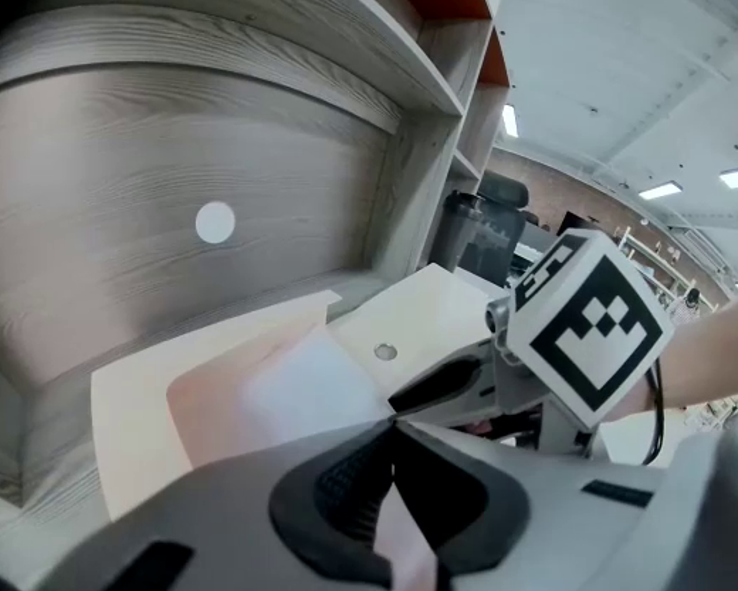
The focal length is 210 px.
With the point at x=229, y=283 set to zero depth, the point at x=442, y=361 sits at -104 mm.
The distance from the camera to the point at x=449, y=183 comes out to 552 mm.
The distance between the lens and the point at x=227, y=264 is 265 mm.
